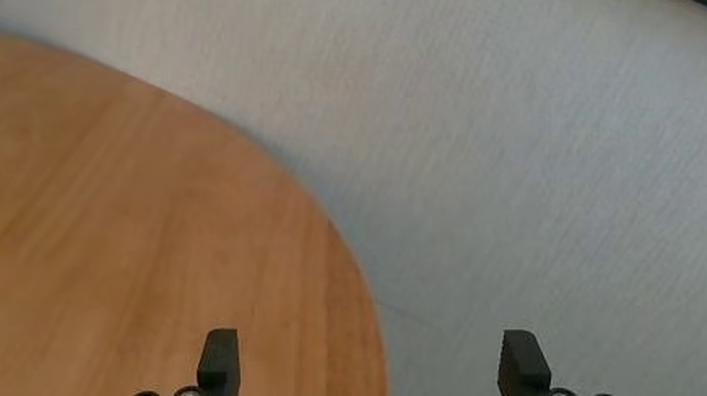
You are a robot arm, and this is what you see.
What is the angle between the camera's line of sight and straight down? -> About 62°.
